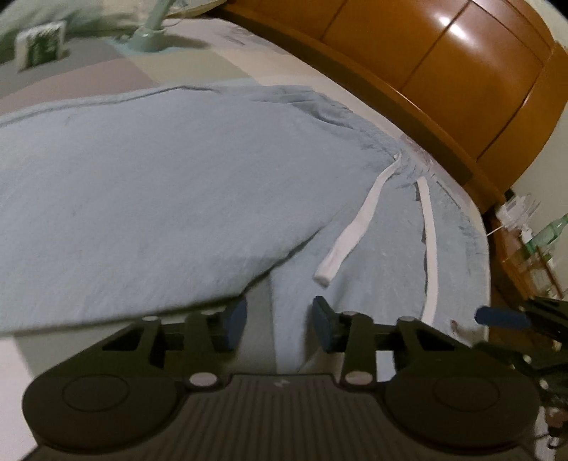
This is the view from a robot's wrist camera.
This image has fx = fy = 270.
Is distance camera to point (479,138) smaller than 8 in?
Nope.

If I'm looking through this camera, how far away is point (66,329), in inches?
4.0

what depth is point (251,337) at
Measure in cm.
14.1

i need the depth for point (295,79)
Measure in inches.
18.0

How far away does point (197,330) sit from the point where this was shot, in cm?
8.4

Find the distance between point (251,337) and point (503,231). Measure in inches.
25.1

